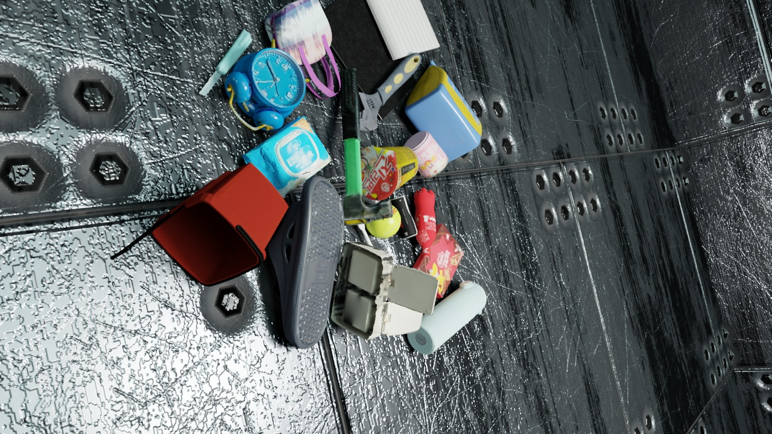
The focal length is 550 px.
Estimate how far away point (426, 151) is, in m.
1.11
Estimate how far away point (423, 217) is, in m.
1.09
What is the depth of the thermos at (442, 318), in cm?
109.6
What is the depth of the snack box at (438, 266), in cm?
113.9
